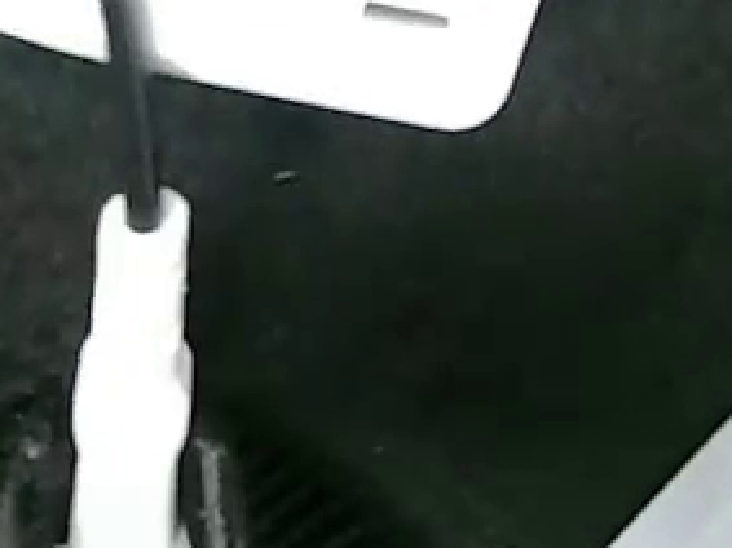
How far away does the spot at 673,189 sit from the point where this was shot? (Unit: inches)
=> 5.0 in.
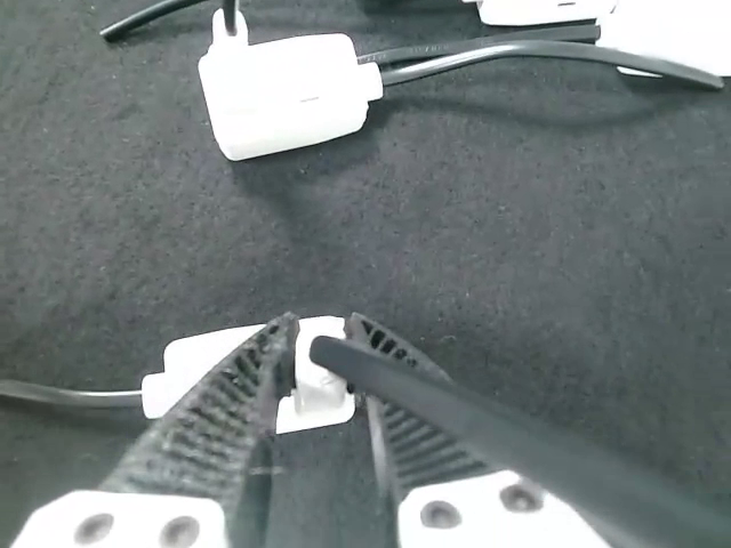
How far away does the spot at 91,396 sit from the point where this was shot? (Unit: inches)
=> 6.2 in.
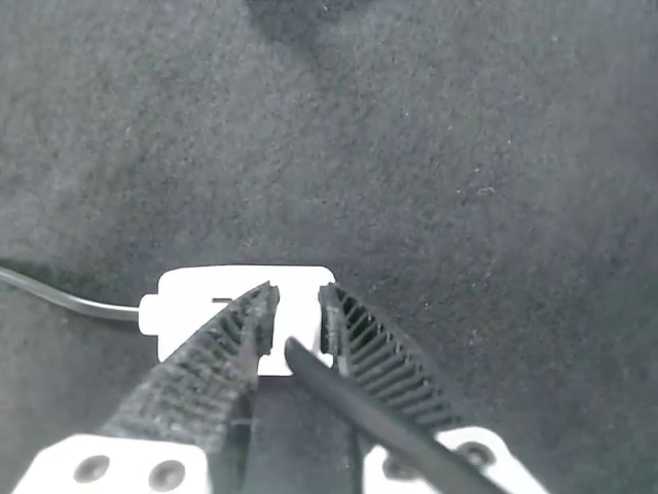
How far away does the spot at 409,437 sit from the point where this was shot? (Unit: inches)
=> 2.9 in.
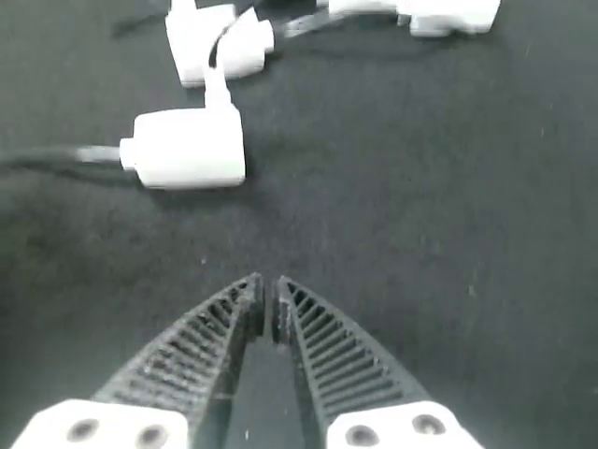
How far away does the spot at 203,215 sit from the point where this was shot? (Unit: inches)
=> 7.6 in.
